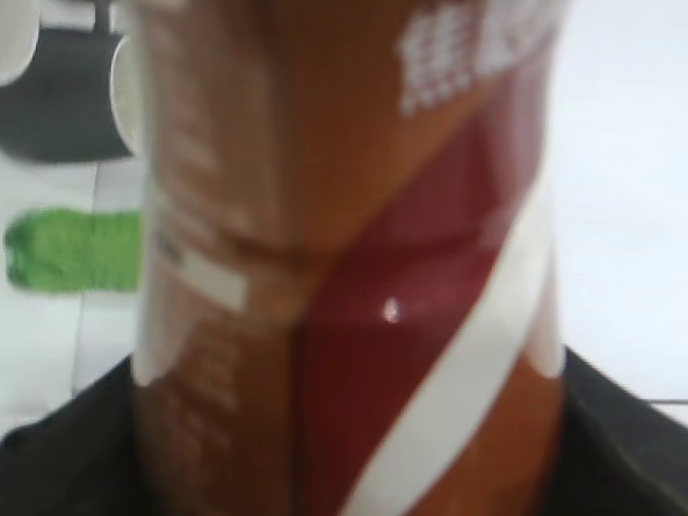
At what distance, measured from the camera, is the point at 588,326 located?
1.802 feet

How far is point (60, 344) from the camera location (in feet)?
1.391

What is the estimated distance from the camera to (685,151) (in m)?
0.519

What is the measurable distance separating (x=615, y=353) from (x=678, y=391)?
0.208ft

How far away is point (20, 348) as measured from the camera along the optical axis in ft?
1.287

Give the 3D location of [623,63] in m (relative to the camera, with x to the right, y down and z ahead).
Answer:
(0.256, -0.179, 0.513)

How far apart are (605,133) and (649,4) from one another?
0.120m

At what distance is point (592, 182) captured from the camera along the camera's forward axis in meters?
0.529

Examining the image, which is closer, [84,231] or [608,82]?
[84,231]

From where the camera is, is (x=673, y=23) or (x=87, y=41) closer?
(x=87, y=41)

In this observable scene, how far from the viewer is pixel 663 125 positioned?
1.708 ft

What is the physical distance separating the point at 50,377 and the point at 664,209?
520 mm

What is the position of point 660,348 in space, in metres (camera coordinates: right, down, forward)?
(0.299, 0.085, 0.540)

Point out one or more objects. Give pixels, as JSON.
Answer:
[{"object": "dark grey mug", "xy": [53, 101]}]

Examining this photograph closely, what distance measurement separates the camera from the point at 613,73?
515 mm

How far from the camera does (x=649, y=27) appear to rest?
0.507 metres

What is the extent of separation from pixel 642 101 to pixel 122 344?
1.629 feet

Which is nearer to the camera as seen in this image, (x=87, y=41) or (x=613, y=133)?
(x=87, y=41)
